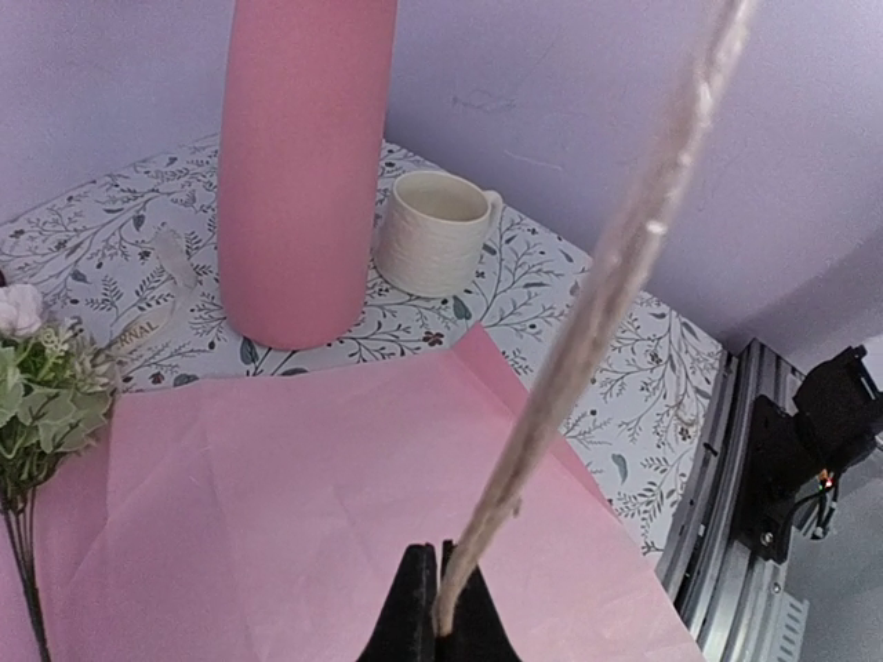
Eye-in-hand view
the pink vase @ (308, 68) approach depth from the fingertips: 18.4 cm
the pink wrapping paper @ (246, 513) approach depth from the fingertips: 12.1 cm
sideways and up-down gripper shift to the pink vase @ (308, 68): Left 6.7 cm / up 11.5 cm
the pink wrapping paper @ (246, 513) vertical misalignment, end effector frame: Down 13.0 cm
